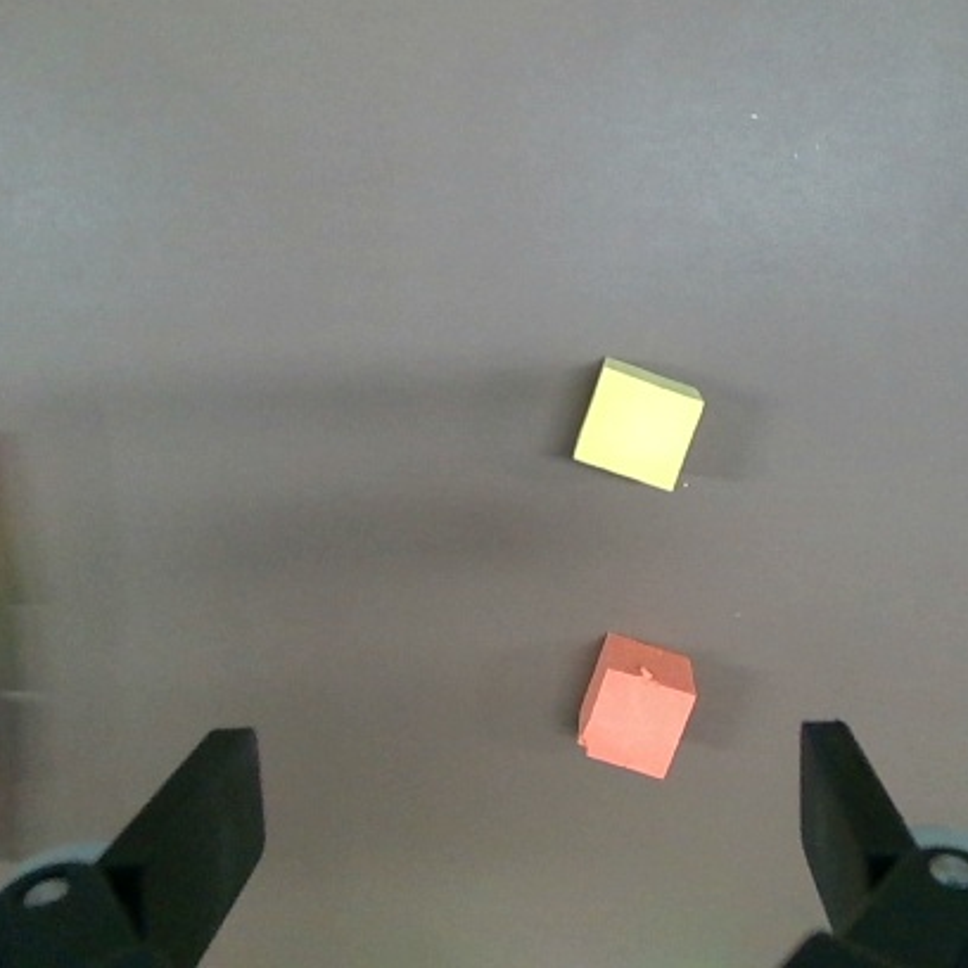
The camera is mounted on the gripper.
Does the stray yellow cube at 644,416 measure less than 5 centimetres in width? (Y/N) Answer: N
From the stray yellow cube at 644,416 to the orange cube at 639,701: what is the 3D move in camera-relative left/right, up/down and forward/back? Measure in centimeters. Answer: left by 0.1, down by 17.8, forward by 2.9
Does the orange cube at 639,701 measure wider than 3.9 centimetres? (Y/N) Answer: Y
